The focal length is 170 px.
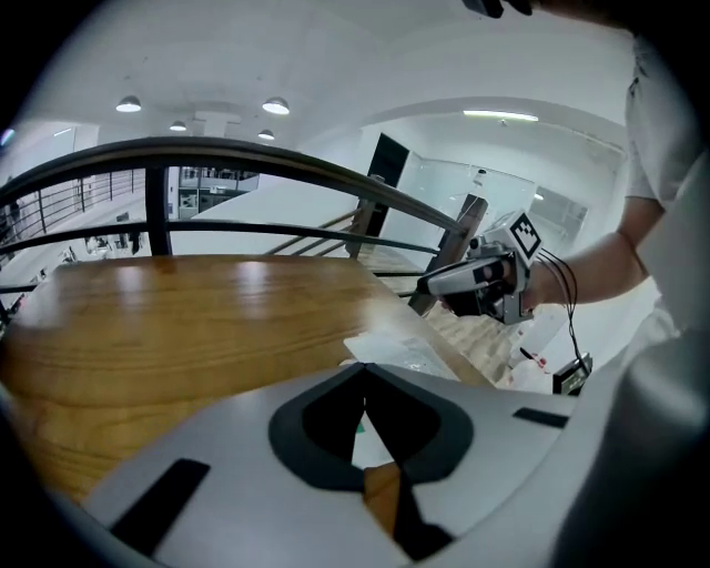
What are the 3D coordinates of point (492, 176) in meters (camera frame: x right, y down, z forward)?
(2.424, -1.917, 2.256)

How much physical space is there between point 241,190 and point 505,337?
8525mm

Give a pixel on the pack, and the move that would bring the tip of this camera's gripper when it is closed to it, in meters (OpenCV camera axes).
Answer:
(402, 354), offset (0.055, 0.049, 0.114)

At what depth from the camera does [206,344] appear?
178 mm

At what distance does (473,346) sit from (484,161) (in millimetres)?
3239

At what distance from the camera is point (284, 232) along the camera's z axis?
52.2 centimetres

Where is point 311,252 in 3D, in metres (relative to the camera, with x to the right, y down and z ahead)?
(-0.619, -0.397, 2.145)

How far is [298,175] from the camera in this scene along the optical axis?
0.436 metres

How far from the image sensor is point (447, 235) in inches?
42.19

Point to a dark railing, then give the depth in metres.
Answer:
(279,168), 0.392 metres

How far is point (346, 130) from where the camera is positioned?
110.57 inches

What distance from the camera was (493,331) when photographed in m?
2.131

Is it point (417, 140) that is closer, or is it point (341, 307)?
point (341, 307)

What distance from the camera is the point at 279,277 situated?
36.6cm

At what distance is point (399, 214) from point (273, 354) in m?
4.203

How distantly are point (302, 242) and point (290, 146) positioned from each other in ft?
16.490

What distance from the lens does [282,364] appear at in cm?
20.2

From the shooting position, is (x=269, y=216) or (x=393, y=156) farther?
(x=393, y=156)

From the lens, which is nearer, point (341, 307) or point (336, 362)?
point (336, 362)
